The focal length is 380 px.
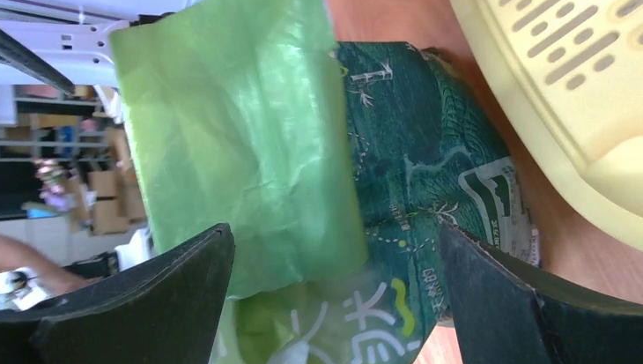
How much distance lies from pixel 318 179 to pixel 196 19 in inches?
3.46

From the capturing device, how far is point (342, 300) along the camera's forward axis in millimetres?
156

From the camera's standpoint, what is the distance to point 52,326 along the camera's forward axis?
0.058 metres

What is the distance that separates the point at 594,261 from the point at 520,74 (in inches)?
5.09

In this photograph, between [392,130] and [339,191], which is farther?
[392,130]

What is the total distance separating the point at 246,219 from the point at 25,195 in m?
4.413

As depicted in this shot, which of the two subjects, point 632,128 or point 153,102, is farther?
point 153,102

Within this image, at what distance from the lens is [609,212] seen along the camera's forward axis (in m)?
0.129

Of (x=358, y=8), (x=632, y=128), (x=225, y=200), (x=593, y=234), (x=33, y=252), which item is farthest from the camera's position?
(x=33, y=252)

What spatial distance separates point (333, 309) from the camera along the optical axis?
0.508 ft

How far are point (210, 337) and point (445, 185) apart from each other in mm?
118

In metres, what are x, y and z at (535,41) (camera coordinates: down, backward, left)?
(-0.054, -0.141, -0.082)

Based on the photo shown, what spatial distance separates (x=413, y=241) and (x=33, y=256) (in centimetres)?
105.4

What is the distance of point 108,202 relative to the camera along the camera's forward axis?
3647 millimetres

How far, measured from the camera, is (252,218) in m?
0.157

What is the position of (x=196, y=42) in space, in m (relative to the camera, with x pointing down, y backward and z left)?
(-0.059, -0.162, 0.052)

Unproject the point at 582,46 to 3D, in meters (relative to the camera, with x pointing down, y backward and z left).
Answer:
(-0.048, -0.129, -0.092)

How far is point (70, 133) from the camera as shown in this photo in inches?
165.68

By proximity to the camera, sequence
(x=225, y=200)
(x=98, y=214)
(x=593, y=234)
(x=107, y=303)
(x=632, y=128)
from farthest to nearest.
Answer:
(x=98, y=214), (x=593, y=234), (x=225, y=200), (x=632, y=128), (x=107, y=303)

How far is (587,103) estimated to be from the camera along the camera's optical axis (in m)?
0.127

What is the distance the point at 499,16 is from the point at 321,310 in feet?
0.463

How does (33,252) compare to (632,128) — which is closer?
(632,128)

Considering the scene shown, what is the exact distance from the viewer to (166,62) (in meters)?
0.162
